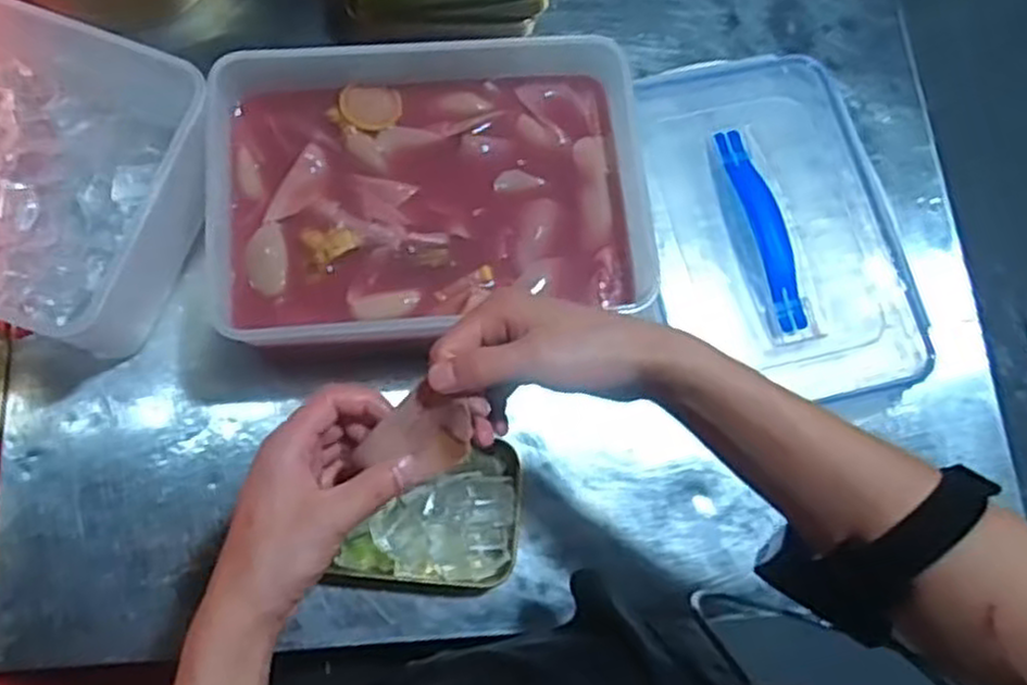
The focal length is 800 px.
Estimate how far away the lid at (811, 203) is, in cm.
68.7
